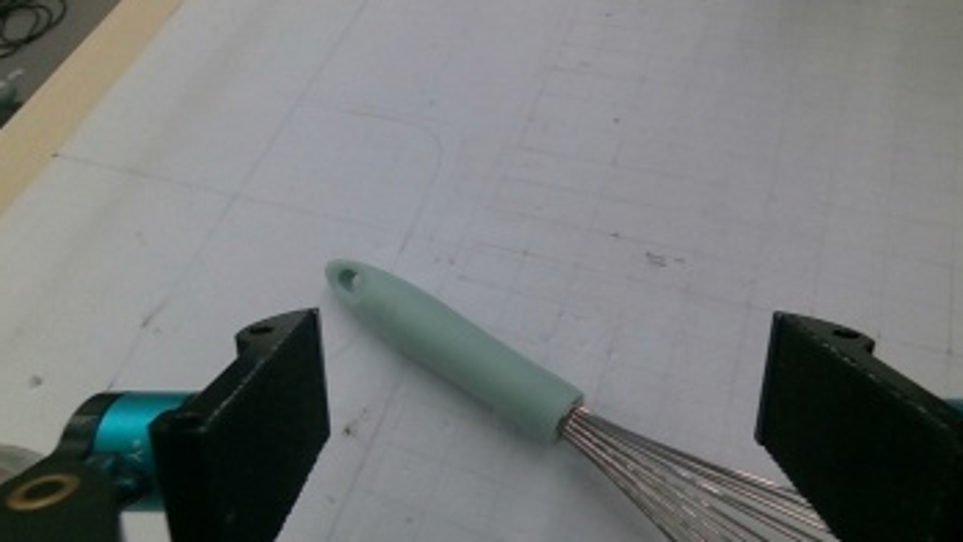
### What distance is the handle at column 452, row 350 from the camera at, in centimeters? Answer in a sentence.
The depth of the handle at column 452, row 350 is 22.6 centimeters.

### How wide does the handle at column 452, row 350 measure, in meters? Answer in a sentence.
Edge to edge, the handle at column 452, row 350 spans 0.023 meters.

